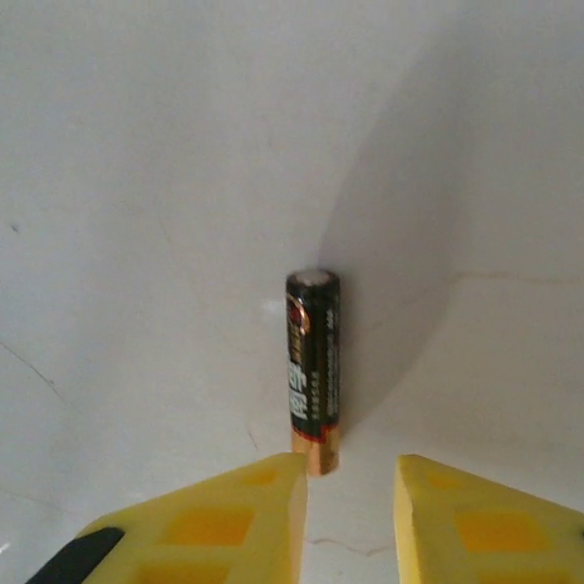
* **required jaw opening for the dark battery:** 1.0 cm.
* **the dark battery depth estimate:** 9.6 cm.
